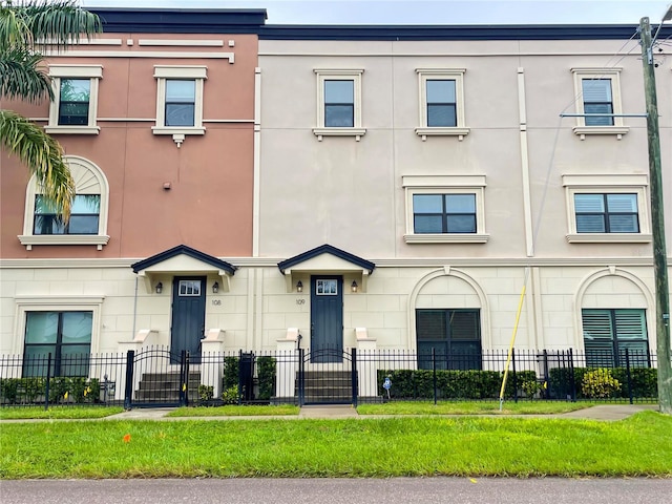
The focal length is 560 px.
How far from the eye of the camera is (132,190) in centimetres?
1653

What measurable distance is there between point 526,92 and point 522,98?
241mm

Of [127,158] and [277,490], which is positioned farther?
[127,158]

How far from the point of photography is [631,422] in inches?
396

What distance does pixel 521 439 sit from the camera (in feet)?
27.3

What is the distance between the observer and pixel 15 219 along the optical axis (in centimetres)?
1616

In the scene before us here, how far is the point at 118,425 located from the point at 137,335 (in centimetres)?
553

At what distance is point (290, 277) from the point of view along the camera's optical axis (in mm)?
15883

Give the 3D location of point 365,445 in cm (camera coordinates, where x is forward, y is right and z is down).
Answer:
(805, 43, 278)

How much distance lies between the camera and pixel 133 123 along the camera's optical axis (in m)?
16.8

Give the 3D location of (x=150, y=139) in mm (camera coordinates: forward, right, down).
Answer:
(16766, -5538, -3373)

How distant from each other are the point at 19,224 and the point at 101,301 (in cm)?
334

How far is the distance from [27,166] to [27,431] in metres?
8.00

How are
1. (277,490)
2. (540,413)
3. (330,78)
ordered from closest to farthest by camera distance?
(277,490) → (540,413) → (330,78)

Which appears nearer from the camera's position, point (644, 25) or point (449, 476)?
point (449, 476)

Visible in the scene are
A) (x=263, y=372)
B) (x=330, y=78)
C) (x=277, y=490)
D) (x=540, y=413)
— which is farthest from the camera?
(x=330, y=78)

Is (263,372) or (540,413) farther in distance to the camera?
(263,372)

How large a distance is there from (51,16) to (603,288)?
1660 cm

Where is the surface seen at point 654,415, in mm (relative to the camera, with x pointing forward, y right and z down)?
(10750, 6106, 3129)

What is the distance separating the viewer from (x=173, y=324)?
52.1ft

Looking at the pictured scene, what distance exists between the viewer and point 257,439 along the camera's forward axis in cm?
863

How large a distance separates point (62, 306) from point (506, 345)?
12.6 metres

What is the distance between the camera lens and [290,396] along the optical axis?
13.9 meters
